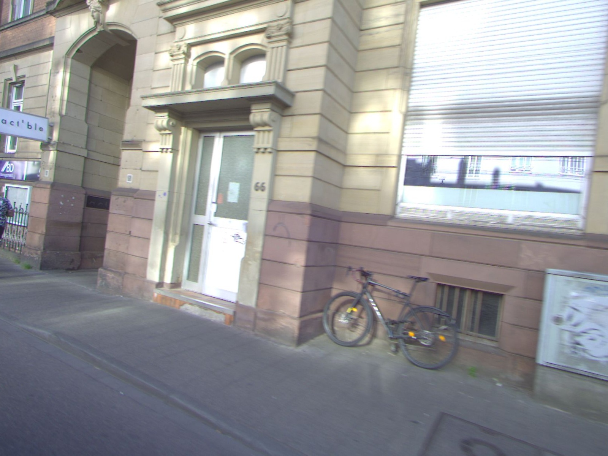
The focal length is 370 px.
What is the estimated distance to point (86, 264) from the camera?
9.00 metres

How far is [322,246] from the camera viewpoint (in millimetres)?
5145

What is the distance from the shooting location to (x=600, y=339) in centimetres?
363

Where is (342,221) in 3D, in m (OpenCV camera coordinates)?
(0.58, -0.09, 5.57)

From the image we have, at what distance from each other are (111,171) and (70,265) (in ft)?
7.83

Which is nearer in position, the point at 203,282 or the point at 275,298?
the point at 275,298

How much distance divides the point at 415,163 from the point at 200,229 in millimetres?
3519

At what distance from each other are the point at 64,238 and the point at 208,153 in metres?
4.62

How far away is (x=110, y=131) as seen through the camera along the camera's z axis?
9281 millimetres

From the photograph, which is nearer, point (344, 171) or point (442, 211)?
point (442, 211)

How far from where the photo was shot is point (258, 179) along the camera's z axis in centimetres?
518

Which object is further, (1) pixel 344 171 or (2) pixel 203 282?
(2) pixel 203 282

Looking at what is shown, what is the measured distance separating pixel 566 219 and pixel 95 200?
9358 mm

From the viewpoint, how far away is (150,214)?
20.7ft

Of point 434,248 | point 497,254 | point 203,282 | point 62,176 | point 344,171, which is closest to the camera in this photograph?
point 497,254

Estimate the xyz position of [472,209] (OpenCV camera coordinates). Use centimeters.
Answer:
(223, -23, 496)

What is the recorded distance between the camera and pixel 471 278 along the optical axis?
4587 millimetres

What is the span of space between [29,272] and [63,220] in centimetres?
127

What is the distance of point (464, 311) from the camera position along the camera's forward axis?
483 cm

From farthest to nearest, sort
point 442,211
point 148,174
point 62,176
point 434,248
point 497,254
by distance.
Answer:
point 62,176
point 148,174
point 442,211
point 434,248
point 497,254

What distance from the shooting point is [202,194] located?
6.36 m

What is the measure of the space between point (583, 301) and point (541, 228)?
107 cm

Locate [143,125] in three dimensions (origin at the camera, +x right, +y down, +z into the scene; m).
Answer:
(-2.83, -1.75, 6.68)
